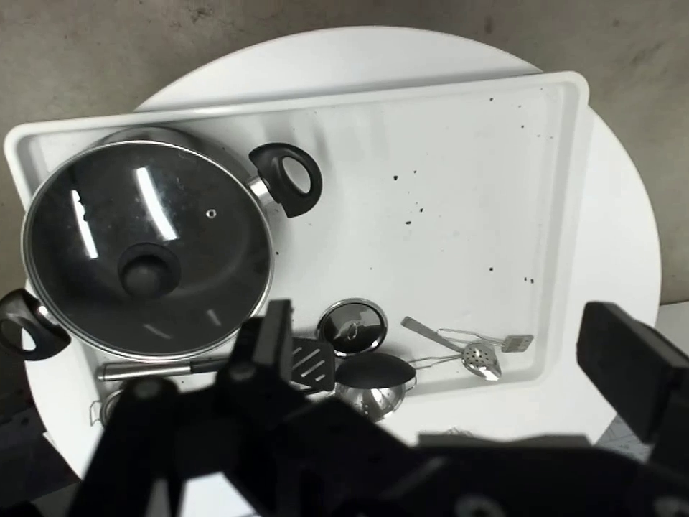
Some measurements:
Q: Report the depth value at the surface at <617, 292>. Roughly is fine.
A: Approx. 78 cm
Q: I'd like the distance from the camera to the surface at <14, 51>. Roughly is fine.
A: Approx. 119 cm
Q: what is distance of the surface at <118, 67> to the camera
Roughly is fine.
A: Approx. 123 cm
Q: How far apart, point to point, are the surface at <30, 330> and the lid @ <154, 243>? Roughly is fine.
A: Approx. 17 cm
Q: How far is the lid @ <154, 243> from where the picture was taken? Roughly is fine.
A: Approx. 56 cm
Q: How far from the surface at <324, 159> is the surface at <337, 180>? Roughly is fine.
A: Approx. 3 cm
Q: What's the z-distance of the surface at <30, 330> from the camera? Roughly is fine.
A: Approx. 57 cm
